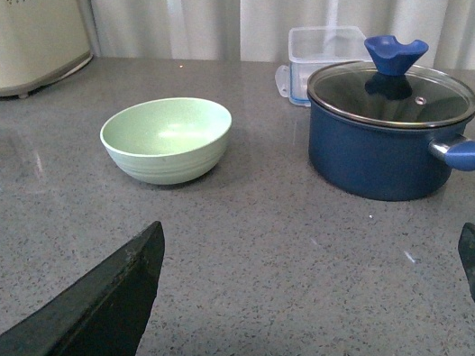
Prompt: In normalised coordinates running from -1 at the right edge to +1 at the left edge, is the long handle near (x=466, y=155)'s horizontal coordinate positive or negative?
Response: Negative

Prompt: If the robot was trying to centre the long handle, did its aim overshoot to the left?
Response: Yes

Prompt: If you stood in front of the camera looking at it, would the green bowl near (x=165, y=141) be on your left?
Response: No

